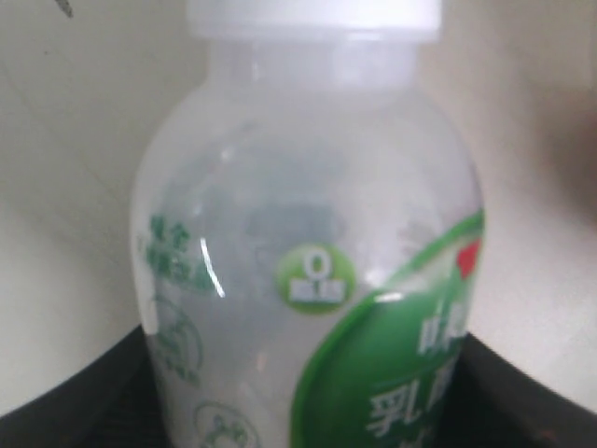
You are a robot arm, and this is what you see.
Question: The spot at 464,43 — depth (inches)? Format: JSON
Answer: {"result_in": 4.3}

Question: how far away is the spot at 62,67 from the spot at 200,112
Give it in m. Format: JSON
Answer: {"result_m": 0.034}

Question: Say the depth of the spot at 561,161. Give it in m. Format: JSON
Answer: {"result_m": 0.117}

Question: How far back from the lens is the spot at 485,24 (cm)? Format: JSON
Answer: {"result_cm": 10.7}

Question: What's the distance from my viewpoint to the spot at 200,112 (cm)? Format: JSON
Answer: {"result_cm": 11.4}

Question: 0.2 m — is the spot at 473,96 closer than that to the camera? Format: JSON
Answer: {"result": true}

